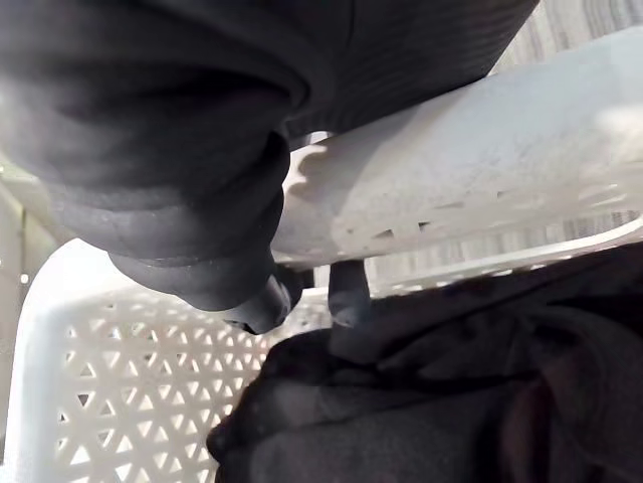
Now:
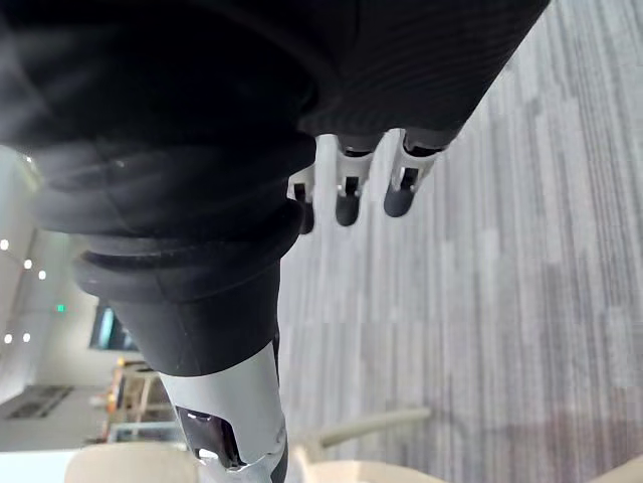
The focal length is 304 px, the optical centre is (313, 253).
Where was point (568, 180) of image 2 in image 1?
[561, 37]
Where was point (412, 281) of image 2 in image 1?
hidden
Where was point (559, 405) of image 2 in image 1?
hidden
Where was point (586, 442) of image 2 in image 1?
hidden
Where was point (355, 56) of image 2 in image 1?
on the gripper
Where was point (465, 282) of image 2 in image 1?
hidden
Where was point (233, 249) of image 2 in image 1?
on the gripper
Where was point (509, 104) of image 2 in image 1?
out of view
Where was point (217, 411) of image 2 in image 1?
moved
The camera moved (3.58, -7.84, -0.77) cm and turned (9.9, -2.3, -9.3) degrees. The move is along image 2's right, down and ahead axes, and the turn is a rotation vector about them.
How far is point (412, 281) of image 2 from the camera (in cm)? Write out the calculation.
In image 1: hidden, so can't triangulate
Depth by eye ≈ 91.9 cm
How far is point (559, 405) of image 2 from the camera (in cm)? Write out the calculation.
In image 1: hidden, so can't triangulate
Depth by eye ≈ 55.1 cm
